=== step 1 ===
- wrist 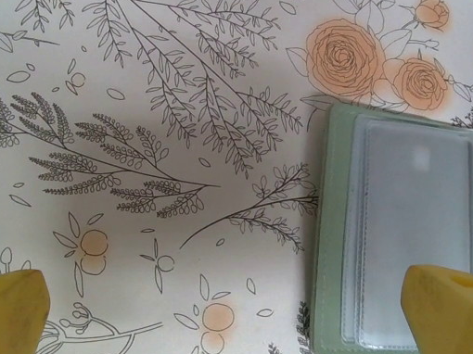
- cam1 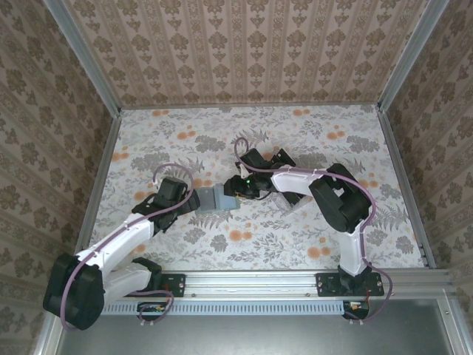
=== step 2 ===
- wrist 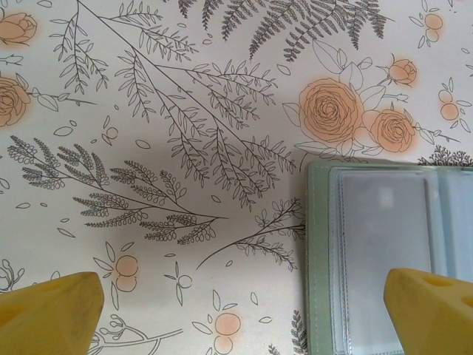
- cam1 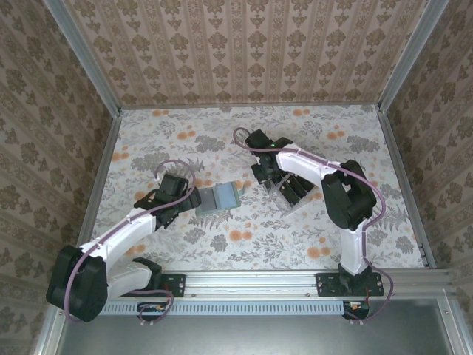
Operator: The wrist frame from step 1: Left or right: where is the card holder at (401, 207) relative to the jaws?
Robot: Right, I think.
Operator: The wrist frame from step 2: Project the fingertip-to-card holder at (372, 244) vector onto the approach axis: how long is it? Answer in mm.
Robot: Around 53 mm forward.
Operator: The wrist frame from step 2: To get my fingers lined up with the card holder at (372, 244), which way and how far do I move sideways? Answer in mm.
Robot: It's 70 mm to the right.
